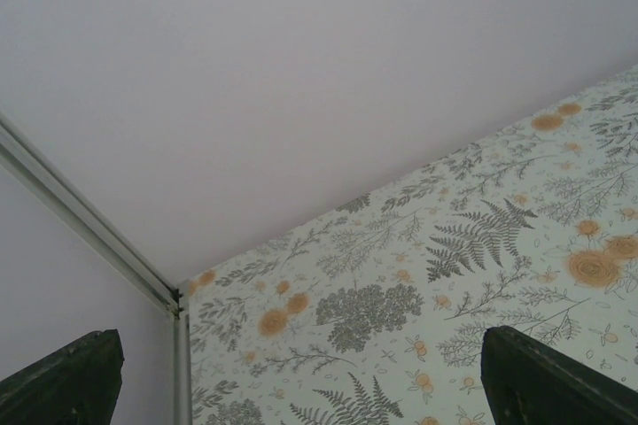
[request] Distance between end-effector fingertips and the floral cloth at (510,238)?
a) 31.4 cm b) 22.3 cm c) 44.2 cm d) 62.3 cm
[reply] c) 44.2 cm
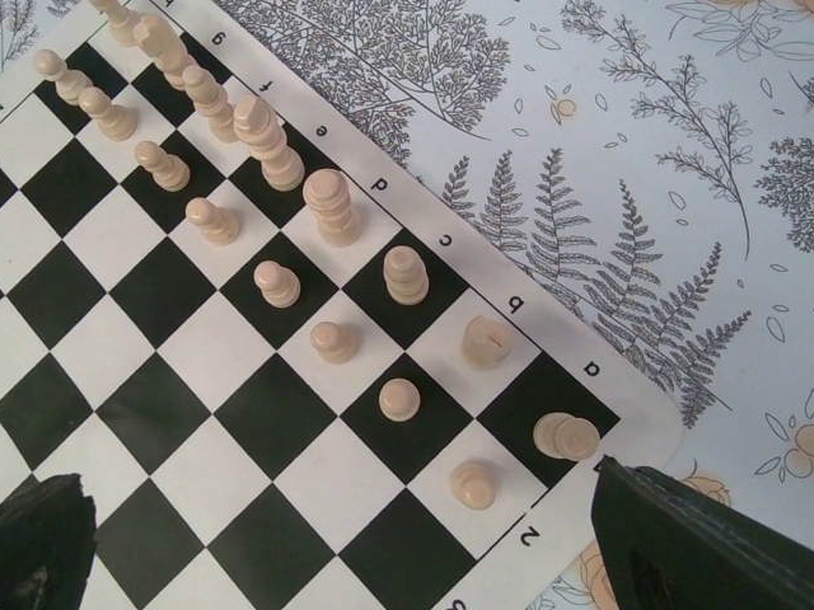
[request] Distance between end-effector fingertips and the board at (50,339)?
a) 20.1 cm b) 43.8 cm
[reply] a) 20.1 cm
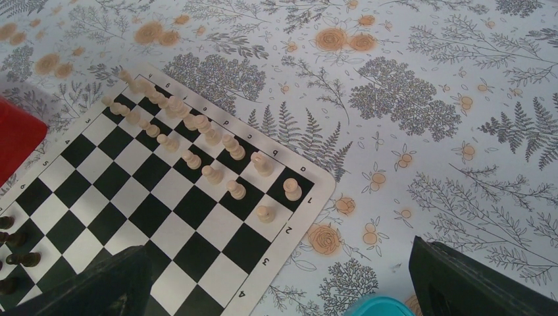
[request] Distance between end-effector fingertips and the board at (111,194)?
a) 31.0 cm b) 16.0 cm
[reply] a) 31.0 cm
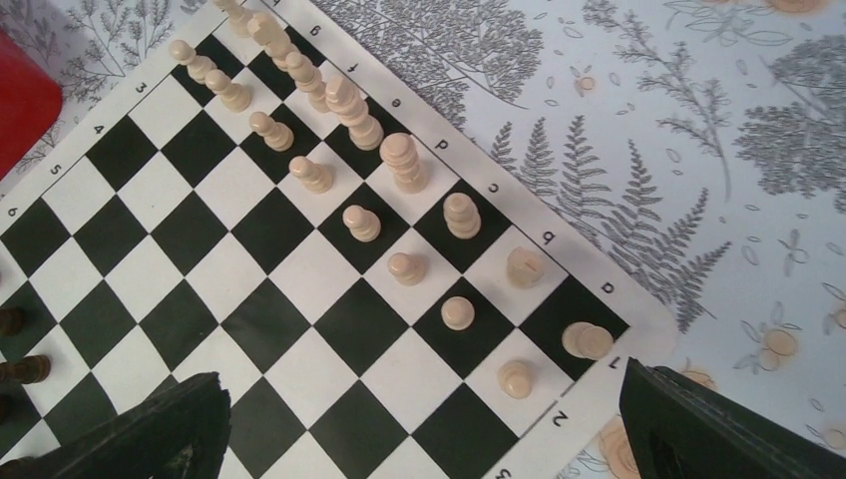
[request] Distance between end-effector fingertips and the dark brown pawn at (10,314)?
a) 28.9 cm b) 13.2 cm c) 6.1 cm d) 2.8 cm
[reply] a) 28.9 cm
